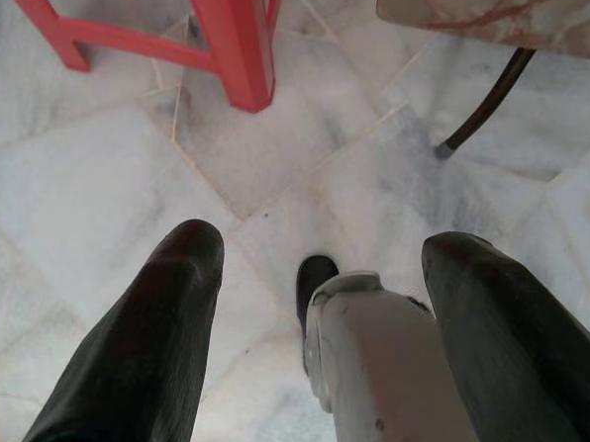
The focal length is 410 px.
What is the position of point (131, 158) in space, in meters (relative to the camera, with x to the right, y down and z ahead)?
(-0.260, -0.099, 0.631)

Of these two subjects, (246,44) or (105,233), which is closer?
(246,44)

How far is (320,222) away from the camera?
0.64m

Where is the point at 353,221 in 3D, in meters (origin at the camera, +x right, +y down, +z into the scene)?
(0.093, 0.002, 0.645)

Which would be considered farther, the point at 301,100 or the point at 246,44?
the point at 301,100

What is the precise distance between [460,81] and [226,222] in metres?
0.45

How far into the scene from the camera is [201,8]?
405 mm

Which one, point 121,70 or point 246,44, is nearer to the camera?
point 246,44

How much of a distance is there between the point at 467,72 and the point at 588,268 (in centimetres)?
38.3

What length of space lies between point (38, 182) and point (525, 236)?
78.8 centimetres

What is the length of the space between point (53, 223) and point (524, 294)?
0.69 meters

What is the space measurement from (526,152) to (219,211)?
516 mm

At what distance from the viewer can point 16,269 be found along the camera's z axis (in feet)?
2.02

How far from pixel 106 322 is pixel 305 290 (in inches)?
21.80

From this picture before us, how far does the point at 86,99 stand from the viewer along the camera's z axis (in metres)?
0.63

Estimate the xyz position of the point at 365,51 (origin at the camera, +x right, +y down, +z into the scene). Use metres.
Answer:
(0.116, -0.280, 0.663)

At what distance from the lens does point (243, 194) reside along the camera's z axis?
0.64 metres

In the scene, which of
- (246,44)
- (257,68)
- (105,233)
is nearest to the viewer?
(246,44)

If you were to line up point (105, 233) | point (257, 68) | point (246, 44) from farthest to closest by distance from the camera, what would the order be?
point (105, 233) > point (257, 68) > point (246, 44)

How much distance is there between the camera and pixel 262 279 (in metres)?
0.63

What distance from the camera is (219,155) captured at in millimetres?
638

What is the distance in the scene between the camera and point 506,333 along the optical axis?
0.07m

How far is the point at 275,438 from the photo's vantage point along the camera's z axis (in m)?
0.62
